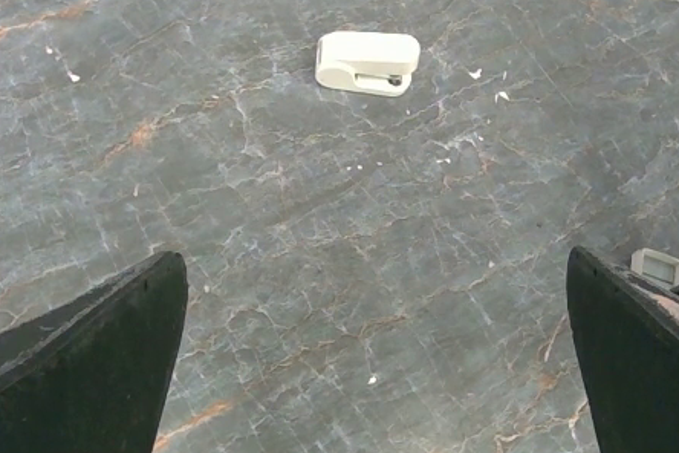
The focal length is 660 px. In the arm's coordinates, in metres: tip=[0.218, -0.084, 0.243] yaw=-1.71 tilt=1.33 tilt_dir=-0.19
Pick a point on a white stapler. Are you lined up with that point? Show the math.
White stapler: pixel (364, 60)
Where the gripper would land, going straight down: (285, 399)
Error right in the image ≈ 0.037 m
Error up in the image ≈ 0.204 m
Image right, in the arm's axes = (cos(yaw), sin(yaw)) = (cos(-1.71), sin(-1.71)) = (-0.139, -0.990)
Image up, in the arm's axes = (-sin(yaw), cos(yaw)) = (0.990, -0.139)
Move = error right × image right + error up × image up = 0.037 × (-0.139, -0.990) + 0.204 × (0.990, -0.139) = (0.197, -0.065) m
New position = tip + move = (0.218, -0.084) + (0.197, -0.065) = (0.415, -0.149) m
Length of the move = √(0.197² + (-0.065)²) = 0.207 m
Lined up (within 0.02 m)? 0.207 ≥ 0.02, so no
